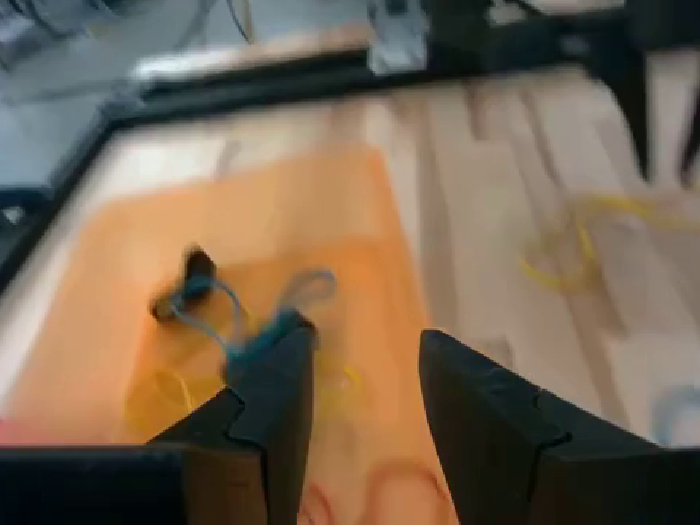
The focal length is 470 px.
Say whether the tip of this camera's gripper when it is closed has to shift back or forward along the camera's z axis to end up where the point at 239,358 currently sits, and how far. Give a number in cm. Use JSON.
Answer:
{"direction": "forward", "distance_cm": 13.9}

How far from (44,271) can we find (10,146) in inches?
107.71

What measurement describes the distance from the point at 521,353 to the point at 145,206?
0.785 ft

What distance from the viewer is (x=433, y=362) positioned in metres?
0.094

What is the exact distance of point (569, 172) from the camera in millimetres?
331

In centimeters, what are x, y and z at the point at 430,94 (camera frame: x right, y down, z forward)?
(7.3, -15.3, 43.4)

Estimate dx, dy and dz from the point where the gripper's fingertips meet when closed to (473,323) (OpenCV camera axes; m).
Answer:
(0.063, 0.013, 0.153)

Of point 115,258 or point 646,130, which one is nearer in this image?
point 646,130

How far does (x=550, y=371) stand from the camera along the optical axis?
0.779 feet

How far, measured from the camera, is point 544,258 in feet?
0.934

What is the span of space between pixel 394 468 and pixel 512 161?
9.29 inches

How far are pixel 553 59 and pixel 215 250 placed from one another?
236 mm

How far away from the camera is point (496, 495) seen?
2.78 inches

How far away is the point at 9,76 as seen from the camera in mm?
3199

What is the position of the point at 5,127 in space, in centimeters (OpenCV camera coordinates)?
(-203.0, -79.5, 265.4)

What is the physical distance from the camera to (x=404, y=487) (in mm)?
210

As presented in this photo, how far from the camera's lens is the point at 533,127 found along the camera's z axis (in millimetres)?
373

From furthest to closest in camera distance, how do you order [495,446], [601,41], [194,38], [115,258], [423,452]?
[194,38], [115,258], [601,41], [423,452], [495,446]

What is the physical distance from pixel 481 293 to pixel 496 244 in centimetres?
4.0

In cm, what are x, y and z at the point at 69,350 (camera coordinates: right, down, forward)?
(-15.2, 4.8, 24.6)

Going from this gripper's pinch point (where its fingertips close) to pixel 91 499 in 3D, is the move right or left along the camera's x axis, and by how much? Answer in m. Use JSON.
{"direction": "left", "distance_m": 0.024}

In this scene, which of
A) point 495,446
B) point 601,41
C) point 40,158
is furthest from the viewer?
point 40,158

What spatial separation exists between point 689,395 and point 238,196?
0.261m

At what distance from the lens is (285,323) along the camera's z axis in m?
0.260

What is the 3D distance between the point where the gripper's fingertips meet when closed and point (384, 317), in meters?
0.167

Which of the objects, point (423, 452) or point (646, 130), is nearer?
point (423, 452)

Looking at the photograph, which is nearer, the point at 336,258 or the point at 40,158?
the point at 336,258
